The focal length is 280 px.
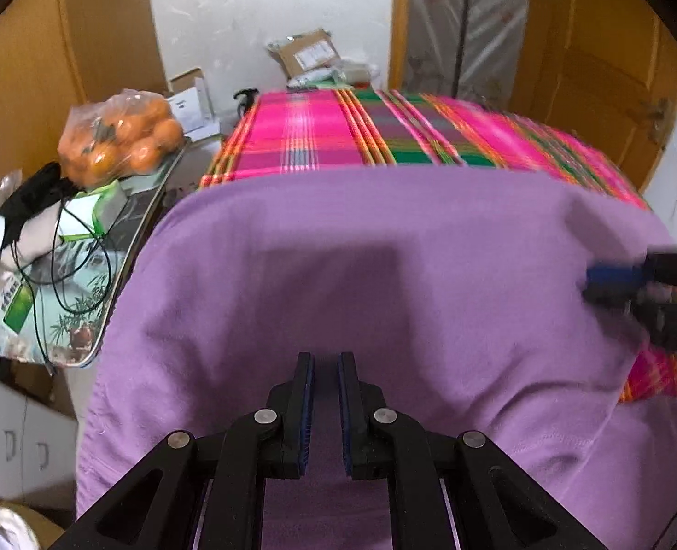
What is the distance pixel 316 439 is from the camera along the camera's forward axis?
0.105m

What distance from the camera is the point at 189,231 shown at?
0.162m

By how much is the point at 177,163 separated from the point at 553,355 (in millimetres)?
674

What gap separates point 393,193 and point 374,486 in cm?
18.2

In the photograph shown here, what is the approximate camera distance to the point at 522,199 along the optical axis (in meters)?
0.207

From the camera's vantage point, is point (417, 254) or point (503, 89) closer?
point (417, 254)

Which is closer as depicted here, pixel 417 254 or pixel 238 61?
pixel 417 254

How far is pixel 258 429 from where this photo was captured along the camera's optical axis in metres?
0.068

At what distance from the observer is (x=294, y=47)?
77.9cm

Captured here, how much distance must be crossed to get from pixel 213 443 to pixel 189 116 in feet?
3.978

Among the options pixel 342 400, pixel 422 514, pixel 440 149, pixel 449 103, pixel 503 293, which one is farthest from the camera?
pixel 449 103

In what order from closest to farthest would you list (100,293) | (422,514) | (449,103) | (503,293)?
(422,514)
(503,293)
(100,293)
(449,103)

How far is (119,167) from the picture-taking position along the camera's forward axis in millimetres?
421

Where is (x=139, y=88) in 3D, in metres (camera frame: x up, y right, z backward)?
(0.690, -0.706, -0.670)

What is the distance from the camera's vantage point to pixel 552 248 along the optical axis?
0.569ft

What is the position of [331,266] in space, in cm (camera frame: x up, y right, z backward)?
(0.5, -0.4, -15.6)

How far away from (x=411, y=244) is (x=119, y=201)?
516 mm

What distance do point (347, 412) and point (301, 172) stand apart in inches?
7.18

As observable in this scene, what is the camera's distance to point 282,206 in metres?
0.184

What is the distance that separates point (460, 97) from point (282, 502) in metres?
1.795

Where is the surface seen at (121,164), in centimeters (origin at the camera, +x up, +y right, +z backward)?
(23.3, -43.8, -42.2)

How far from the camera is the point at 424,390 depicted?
118mm
